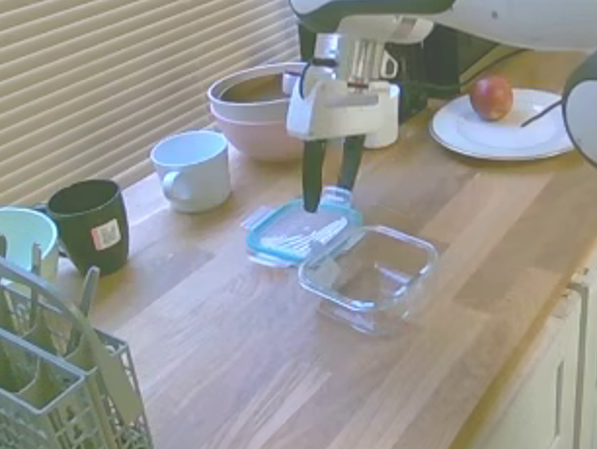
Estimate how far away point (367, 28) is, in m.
0.85
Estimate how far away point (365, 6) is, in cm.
76.7
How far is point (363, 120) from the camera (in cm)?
102.3
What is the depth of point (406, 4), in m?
0.73
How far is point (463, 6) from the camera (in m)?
0.70
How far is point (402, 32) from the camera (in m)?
0.88
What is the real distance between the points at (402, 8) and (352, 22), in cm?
11.2
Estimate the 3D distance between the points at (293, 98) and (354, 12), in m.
0.17
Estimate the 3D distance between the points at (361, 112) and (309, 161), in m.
0.10
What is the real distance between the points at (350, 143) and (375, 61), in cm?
13.4
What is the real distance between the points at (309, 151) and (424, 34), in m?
0.20
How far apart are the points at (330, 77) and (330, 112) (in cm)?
4.4
